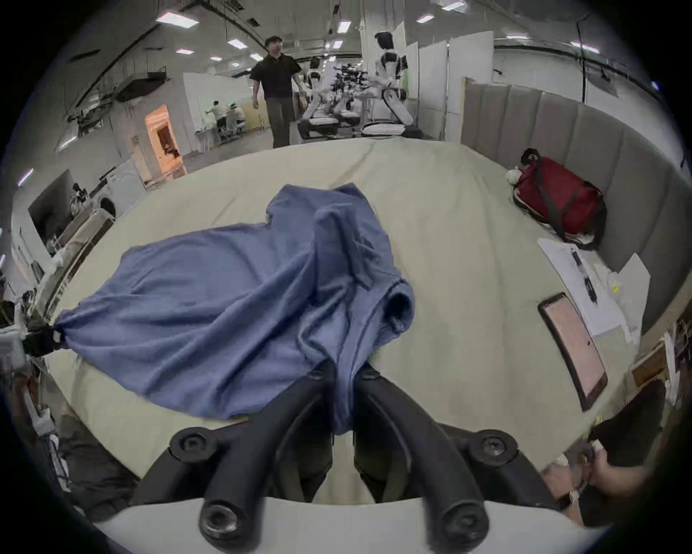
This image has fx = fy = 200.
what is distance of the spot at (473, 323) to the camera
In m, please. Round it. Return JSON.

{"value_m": 0.18}

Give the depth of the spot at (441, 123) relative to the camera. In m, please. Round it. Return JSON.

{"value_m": 2.33}

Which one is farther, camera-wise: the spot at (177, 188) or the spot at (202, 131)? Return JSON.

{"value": "spot at (202, 131)"}

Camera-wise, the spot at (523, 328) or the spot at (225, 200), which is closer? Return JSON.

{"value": "spot at (523, 328)"}

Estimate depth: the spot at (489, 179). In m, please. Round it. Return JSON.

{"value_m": 0.45}

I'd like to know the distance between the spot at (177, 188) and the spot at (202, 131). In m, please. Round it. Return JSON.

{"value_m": 6.60}

